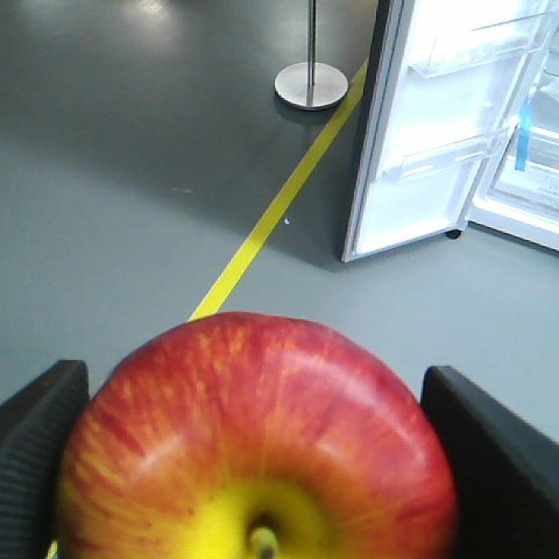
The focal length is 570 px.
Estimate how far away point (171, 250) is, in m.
1.682
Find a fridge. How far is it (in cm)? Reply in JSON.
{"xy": [496, 107], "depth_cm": 129.0}
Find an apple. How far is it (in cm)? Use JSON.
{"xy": [250, 436], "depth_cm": 9.3}
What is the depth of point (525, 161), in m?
1.531
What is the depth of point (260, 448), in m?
0.093
